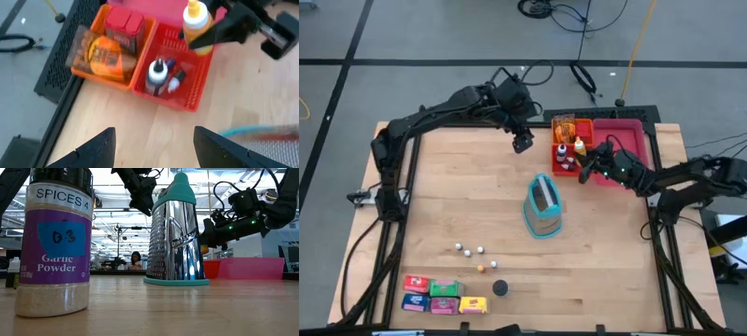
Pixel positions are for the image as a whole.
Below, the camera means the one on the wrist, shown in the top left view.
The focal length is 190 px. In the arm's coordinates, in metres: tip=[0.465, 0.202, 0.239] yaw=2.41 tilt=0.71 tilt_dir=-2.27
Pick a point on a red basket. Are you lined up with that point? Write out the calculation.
Red basket: at (192, 94)
Going straight down, the gripper lands at: (146, 158)
Offset right in the picture ≈ 0.084 m
Offset up in the picture ≈ 0.108 m
Picture right, in the arm's axes = (cos(yaw), sin(yaw)) = (cos(2.41), sin(2.41)) = (-0.744, 0.668)
Picture up, in the arm's axes = (-sin(yaw), cos(yaw)) = (-0.668, -0.744)
Move = offset right × picture right + offset up × picture up = 0.084 × (-0.744, 0.668) + 0.108 × (-0.668, -0.744) = (-0.135, -0.024) m
Target = tip + move = (0.465, 0.202) + (-0.135, -0.024) = (0.330, 0.178) m
Length of the move = √((-0.135)² + (-0.024)²) = 0.137 m
Lined up (within 0.02 m)? 0.137 ≥ 0.02, so no
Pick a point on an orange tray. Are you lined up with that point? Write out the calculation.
Orange tray: at (87, 70)
Going straight down, the gripper lands at: (146, 158)
Offset right in the picture ≈ -0.105 m
Offset up in the picture ≈ 0.147 m
Picture right, in the arm's axes = (cos(yaw), sin(yaw)) = (cos(2.41), sin(2.41)) = (-0.744, 0.668)
Picture up, in the arm's axes = (-sin(yaw), cos(yaw)) = (-0.668, -0.744)
Move = offset right × picture right + offset up × picture up = -0.105 × (-0.744, 0.668) + 0.147 × (-0.668, -0.744) = (-0.020, -0.180) m
Target = tip + move = (0.465, 0.202) + (-0.020, -0.180) = (0.445, 0.022) m
Length of the move = √((-0.020)² + (-0.180)²) = 0.181 m
Lined up (within 0.02 m)? 0.181 ≥ 0.02, so no
